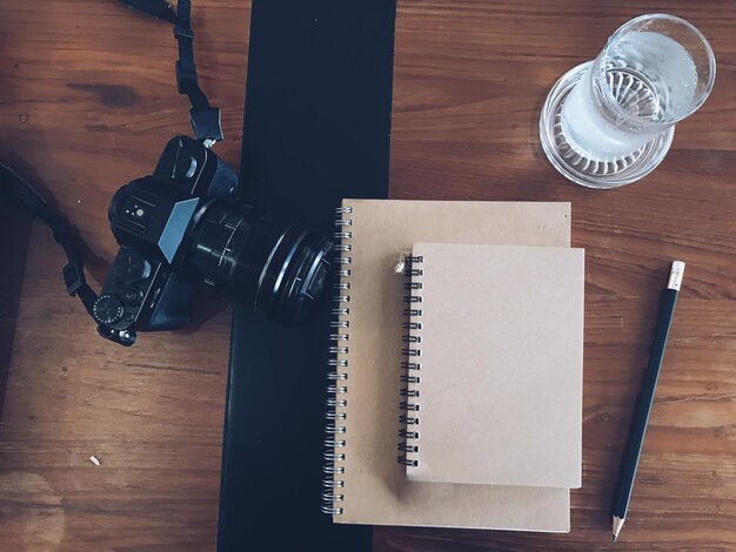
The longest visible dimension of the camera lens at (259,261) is 85 mm.
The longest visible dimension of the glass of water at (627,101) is 122 mm.
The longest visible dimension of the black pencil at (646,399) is 176 mm.
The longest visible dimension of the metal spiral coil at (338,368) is 193 mm.
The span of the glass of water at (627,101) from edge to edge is 73 mm.
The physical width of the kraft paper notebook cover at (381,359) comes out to 167 mm.
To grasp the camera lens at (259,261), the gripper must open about 53 mm.
